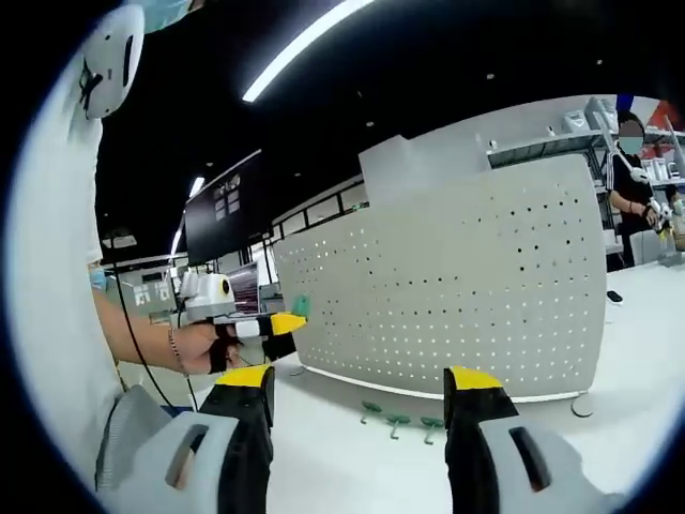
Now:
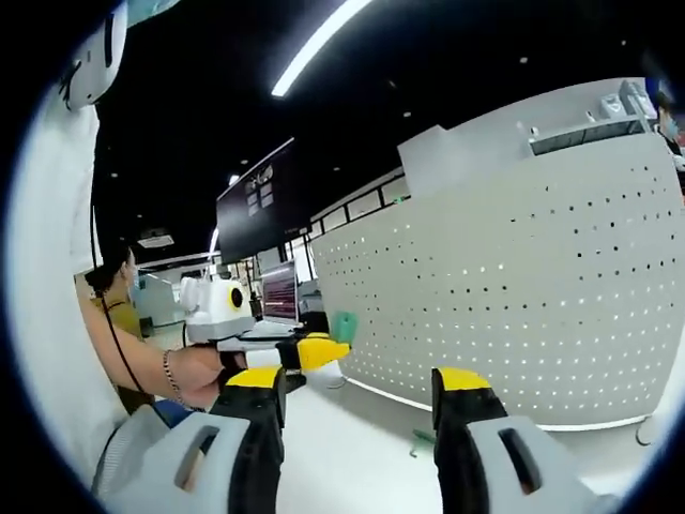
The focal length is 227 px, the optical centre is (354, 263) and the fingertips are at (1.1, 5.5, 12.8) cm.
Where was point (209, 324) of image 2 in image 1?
[207, 305]
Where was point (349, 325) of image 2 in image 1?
[305, 305]
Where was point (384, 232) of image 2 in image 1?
[342, 236]
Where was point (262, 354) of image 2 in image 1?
[248, 325]
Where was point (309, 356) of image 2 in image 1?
[279, 324]
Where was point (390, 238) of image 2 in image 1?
[346, 240]
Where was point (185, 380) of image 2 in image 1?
[186, 350]
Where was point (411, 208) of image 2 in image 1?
[368, 214]
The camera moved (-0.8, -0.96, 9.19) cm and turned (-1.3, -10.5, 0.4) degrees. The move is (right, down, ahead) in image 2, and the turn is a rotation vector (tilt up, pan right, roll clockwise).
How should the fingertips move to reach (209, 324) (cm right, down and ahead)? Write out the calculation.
Same point in image 1: (207, 305)
Lens distortion: too large to triangulate
Estimated depth ≈ 18.7 cm
Right of the camera ≈ -14.6 cm
Down from the camera ≈ 6.2 cm
From the fingertips = (right, down, depth) - fingertips = (-14.6, 6.2, 18.7) - (1.1, 5.5, 12.8) = (-15.7, 0.7, 5.9) cm
Between the fingers? no
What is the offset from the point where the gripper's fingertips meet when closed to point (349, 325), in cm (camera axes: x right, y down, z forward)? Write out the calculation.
Same point in image 1: (305, 305)
Lens distortion: small
Corrected for the turn = (305, 305) rotated by (1.3, 10.5, -0.4) degrees = (348, 299)
Parallax in y = 299 - 325 = -26 px
Pixels from centre = 299 - 263 = 36 px
Depth = (focal length × move down - pixels from centre × move ahead) / parallax = (227 × (-0.96) - 36 × 9.19) / (-26) = (-217.92 - 330.84) / (-26) = -548.76 / (-26) = 21.1 cm
Right of the camera ≈ -0.5 cm
Down from the camera ≈ 6.0 cm
From the fingertips = (right, down, depth) - fingertips = (-0.5, 6.0, 21.1) - (1.1, 5.5, 12.8) = (-1.6, 0.5, 8.3) cm
Between the fingers? no
